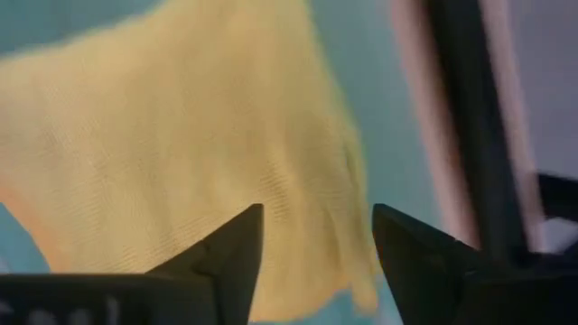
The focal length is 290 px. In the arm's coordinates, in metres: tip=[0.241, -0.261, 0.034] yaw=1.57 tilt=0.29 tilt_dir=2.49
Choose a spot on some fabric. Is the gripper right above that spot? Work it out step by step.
Fabric: pixel (175, 120)
Going straight down, the gripper lands at: (297, 190)
Offset right in the picture ≈ -0.056 m
Offset up in the picture ≈ 0.035 m
Picture right, in the arm's axes = (cos(yaw), sin(yaw)) = (cos(1.57), sin(1.57)) = (0.001, 1.000)
Picture up, in the arm's axes = (-sin(yaw), cos(yaw)) = (-1.000, 0.001)
Move = offset right × picture right + offset up × picture up = -0.056 × (0.001, 1.000) + 0.035 × (-1.000, 0.001) = (-0.035, -0.056) m
Goal = tip + move = (0.241, -0.261) + (-0.035, -0.056) = (0.206, -0.317) m
Length of the move = √((-0.035)² + (-0.056)²) = 0.066 m
Lined up (within 0.02 m)? 0.066 ≥ 0.02, so no
